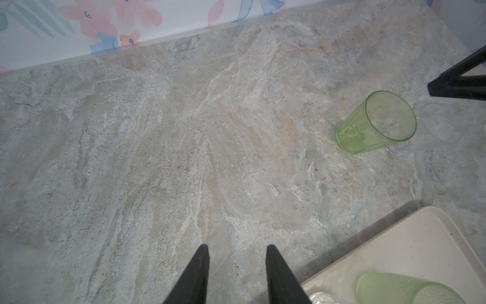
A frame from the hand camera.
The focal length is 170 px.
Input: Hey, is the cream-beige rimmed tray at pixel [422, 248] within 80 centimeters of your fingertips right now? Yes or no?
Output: Yes
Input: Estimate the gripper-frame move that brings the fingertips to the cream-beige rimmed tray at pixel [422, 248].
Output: Right 28.2 centimeters, down 14.7 centimeters, forward 10.8 centimeters
